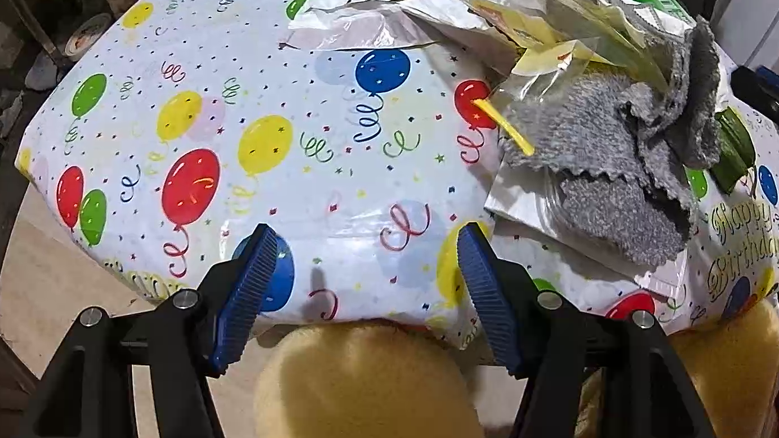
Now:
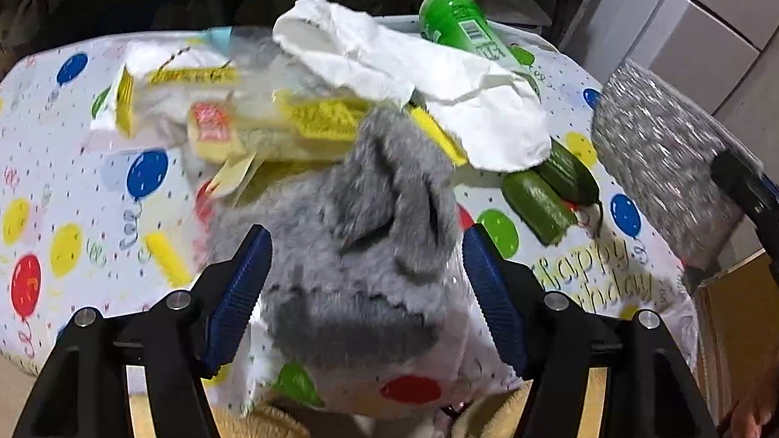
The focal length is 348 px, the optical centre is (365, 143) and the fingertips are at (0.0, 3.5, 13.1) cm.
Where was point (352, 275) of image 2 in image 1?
[647, 166]
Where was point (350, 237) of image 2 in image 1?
[663, 125]
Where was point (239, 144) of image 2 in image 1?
[548, 35]
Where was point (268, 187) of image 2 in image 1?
[569, 79]
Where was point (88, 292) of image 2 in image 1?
[301, 191]
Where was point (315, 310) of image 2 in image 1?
[614, 198]
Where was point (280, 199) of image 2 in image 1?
[583, 90]
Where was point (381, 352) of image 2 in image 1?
[650, 251]
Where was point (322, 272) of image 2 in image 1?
[624, 160]
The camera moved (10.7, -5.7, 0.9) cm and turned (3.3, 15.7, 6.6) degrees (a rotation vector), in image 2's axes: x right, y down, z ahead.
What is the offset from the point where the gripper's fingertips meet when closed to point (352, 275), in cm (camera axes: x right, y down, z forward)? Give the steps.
Same point in image 1: (647, 166)
Lens distortion: too large to triangulate
Depth by eye ≈ 15.6 cm
Right of the camera ≈ -0.6 cm
Down from the camera ≈ 6.2 cm
From the fingertips = (right, down, depth) - fingertips = (-0.6, 6.2, 15.6) - (0.0, 3.5, 13.1) = (-0.6, 2.7, 2.5) cm
Between the fingers? no
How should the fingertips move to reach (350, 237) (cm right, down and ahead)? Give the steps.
Same point in image 1: (663, 125)
Lens distortion: too large to triangulate
Depth by eye ≈ 14.3 cm
Right of the camera = (x - centre x) * depth / focal length = (350 - 365) * 14.3 / 348 = -0.6 cm
Down from the camera = (y - centre y) * depth / focal length = (237 - 143) * 14.3 / 348 = 3.9 cm
From the fingertips = (right, down, depth) - fingertips = (-0.6, 3.9, 14.3) - (0.0, 3.5, 13.1) = (-0.6, 0.4, 1.2) cm
Between the fingers? maybe
